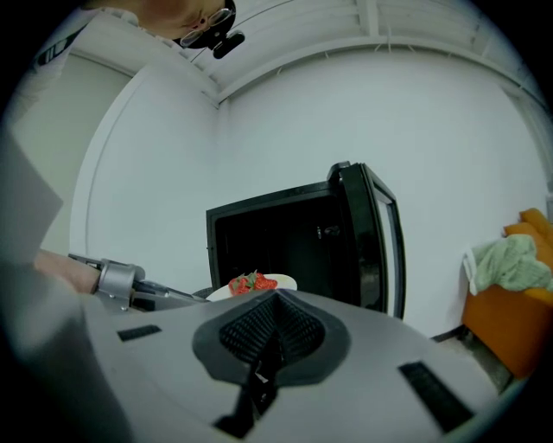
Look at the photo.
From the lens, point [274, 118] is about 38.2in away.
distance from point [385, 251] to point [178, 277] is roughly 40.4in
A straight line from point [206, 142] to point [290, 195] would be 51.1in long.
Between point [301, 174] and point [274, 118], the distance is 25.0in.
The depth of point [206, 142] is 42.1in.
